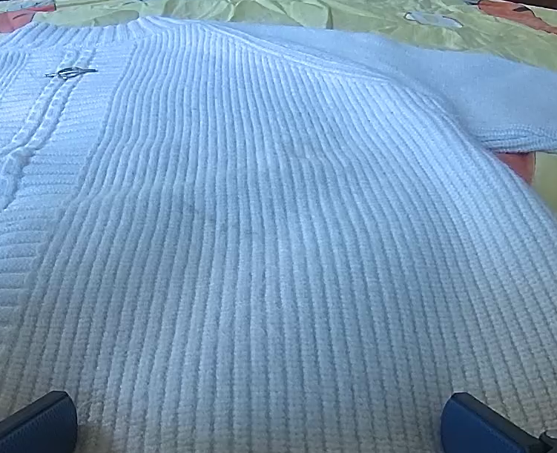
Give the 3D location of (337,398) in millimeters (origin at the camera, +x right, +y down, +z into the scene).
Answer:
(15, 44, 136)

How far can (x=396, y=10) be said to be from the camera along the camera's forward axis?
541 mm

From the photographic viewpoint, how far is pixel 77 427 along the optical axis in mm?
125

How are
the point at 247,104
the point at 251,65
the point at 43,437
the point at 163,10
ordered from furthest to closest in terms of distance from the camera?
the point at 163,10 → the point at 251,65 → the point at 247,104 → the point at 43,437

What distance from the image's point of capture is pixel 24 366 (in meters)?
0.148

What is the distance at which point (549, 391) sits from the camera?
0.388ft

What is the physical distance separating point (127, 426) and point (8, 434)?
0.044 meters

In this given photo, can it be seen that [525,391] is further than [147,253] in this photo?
No

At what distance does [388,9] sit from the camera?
1.808 ft

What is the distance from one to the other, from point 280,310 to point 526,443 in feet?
0.292

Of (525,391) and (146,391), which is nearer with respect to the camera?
(525,391)

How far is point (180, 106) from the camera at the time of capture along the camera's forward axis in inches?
11.45

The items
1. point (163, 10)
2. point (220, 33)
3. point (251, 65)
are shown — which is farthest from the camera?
point (163, 10)

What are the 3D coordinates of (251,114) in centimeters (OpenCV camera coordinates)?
(-1.3, -5.7, 27.5)

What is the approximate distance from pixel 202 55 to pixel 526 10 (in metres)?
0.486

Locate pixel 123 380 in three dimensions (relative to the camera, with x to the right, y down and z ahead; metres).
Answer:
(-0.043, 0.042, 0.144)

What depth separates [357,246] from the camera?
183 mm

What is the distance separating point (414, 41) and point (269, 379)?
38.3 cm

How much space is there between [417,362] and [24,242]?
14.9 cm

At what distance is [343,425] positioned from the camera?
0.129 m

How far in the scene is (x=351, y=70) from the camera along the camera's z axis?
0.300 m

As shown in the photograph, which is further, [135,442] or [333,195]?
[333,195]

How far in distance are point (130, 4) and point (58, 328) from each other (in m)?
0.482
